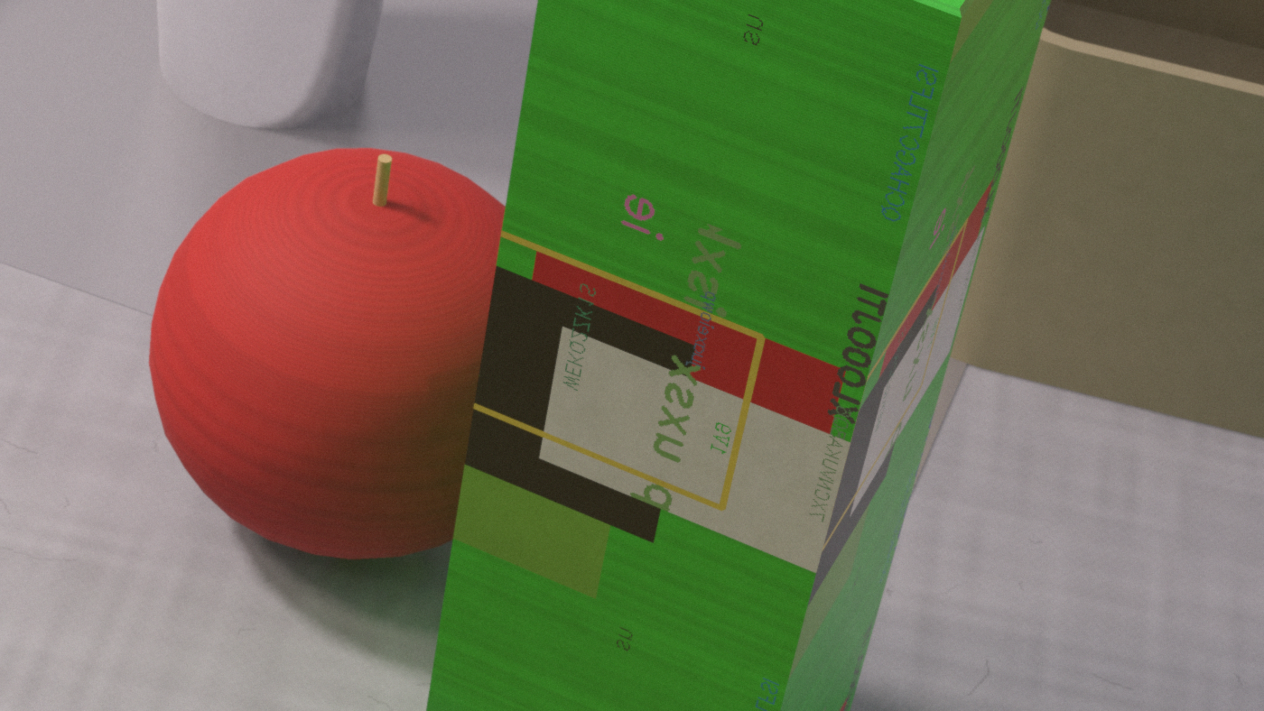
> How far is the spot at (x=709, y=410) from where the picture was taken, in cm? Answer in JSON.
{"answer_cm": 48.8}
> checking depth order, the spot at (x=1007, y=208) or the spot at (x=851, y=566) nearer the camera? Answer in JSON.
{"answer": "spot at (x=851, y=566)"}
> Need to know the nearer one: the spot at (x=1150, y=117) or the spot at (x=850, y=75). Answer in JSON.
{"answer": "spot at (x=850, y=75)"}
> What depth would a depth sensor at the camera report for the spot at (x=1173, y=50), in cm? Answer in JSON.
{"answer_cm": 79.6}
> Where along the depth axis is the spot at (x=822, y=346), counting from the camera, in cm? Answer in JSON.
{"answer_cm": 47.2}
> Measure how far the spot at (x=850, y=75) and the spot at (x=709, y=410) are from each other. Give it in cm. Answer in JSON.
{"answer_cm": 6.8}
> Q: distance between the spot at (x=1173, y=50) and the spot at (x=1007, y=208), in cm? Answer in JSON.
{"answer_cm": 14.9}
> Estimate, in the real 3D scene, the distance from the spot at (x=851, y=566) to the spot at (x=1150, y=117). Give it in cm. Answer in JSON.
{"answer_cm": 15.6}
